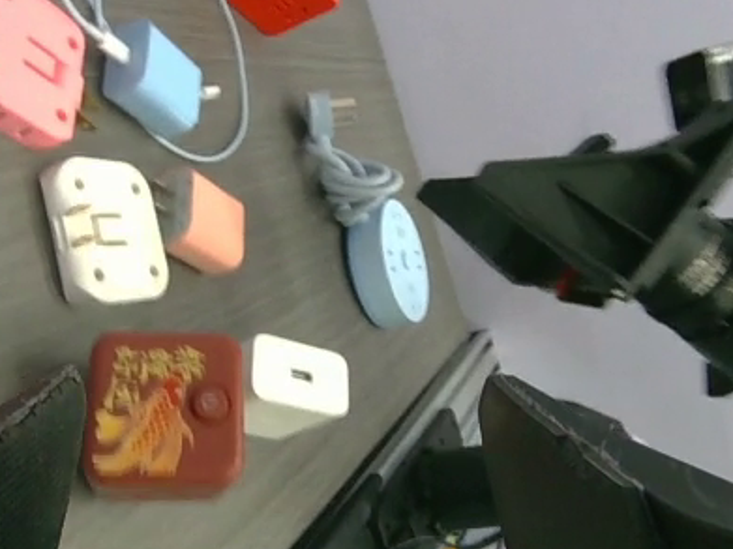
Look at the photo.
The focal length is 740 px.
point (314, 158) to point (254, 240) depth separation - 10.5 centimetres
point (398, 379) to point (180, 280) depth separation - 22.7 centimetres
point (400, 83) to point (17, 118) depth separation - 54.7 centimetres
sensor-to-point (111, 531) distance - 29.4 centimetres
point (111, 531)–point (400, 83) distance - 64.2 centimetres
estimated 3D distance, point (17, 118) to point (254, 240) - 18.6 centimetres
